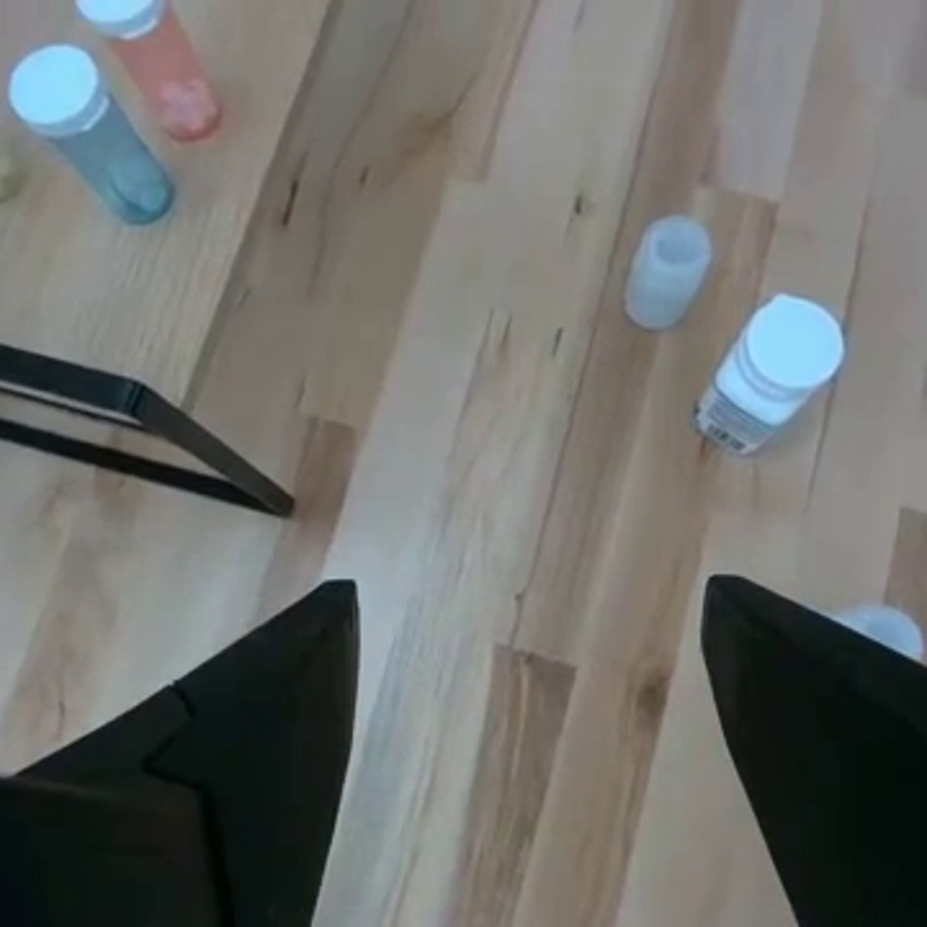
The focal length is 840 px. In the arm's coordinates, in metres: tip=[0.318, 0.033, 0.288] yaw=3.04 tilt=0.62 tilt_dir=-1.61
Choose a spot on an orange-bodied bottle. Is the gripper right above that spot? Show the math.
Orange-bodied bottle: pixel (168, 78)
Going straight down, the gripper lands at: (508, 681)
Offset right in the picture ≈ -0.113 m
Offset up in the picture ≈ 0.193 m
Picture right, in the arm's axes = (cos(yaw), sin(yaw)) = (cos(3.04), sin(3.04)) = (-0.995, 0.101)
Picture up, in the arm's axes = (-sin(yaw), cos(yaw)) = (-0.101, -0.995)
Move = offset right · picture right + offset up · picture up = -0.113 · (-0.995, 0.101) + 0.193 · (-0.101, -0.995) = (0.093, -0.203) m
New position = tip + move = (0.318, 0.033) + (0.093, -0.203) = (0.411, -0.170) m
Length of the move = √(0.093² + (-0.203)²) = 0.223 m
Lined up (within 0.02 m)? 0.223 ≥ 0.02, so no
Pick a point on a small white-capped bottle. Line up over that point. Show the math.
Small white-capped bottle: pixel (678, 248)
Going straight down, the gripper lands at: (508, 681)
Offset right in the picture ≈ 0.079 m
Offset up in the picture ≈ 0.187 m
Picture right, in the arm's axes = (cos(yaw), sin(yaw)) = (cos(3.04), sin(3.04)) = (-0.995, 0.101)
Picture up, in the arm's axes = (-sin(yaw), cos(yaw)) = (-0.101, -0.995)
Move = offset right · picture right + offset up · picture up = 0.079 · (-0.995, 0.101) + 0.187 · (-0.101, -0.995) = (-0.097, -0.178) m
New position = tip + move = (0.318, 0.033) + (-0.097, -0.178) = (0.221, -0.145) m
Length of the move = √((-0.097)² + (-0.178)²) = 0.203 m
Lined up before moving (within 0.02 m)? 0.203 ≥ 0.02, so no
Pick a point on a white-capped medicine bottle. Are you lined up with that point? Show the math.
White-capped medicine bottle: pixel (786, 356)
Going straight down, the gripper lands at: (508, 681)
Offset right in the picture ≈ 0.114 m
Offset up in the picture ≈ 0.124 m
Picture right, in the arm's axes = (cos(yaw), sin(yaw)) = (cos(3.04), sin(3.04)) = (-0.995, 0.101)
Picture up, in the arm's axes = (-sin(yaw), cos(yaw)) = (-0.101, -0.995)
Move = offset right · picture right + offset up · picture up = 0.114 · (-0.995, 0.101) + 0.124 · (-0.101, -0.995) = (-0.126, -0.112) m
New position = tip + move = (0.318, 0.033) + (-0.126, -0.112) = (0.192, -0.079) m
Length of the move = √((-0.126)² + (-0.112)²) = 0.169 m
Lined up (within 0.02 m)? 0.169 ≥ 0.02, so no
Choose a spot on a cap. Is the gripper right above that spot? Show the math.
Cap: pixel (60, 91)
Going straight down, the gripper lands at: (508, 681)
Offset right in the picture ≈ -0.129 m
Offset up in the picture ≈ 0.161 m
Picture right, in the arm's axes = (cos(yaw), sin(yaw)) = (cos(3.04), sin(3.04)) = (-0.995, 0.101)
Picture up, in the arm's axes = (-sin(yaw), cos(yaw)) = (-0.101, -0.995)
Move = offset right · picture right + offset up · picture up = -0.129 · (-0.995, 0.101) + 0.161 · (-0.101, -0.995) = (0.112, -0.173) m
New position = tip + move = (0.318, 0.033) + (0.112, -0.173) = (0.430, -0.140) m
Length of the move = √(0.112² + (-0.173)²) = 0.206 m
Lined up (within 0.02 m)? 0.206 ≥ 0.02, so no
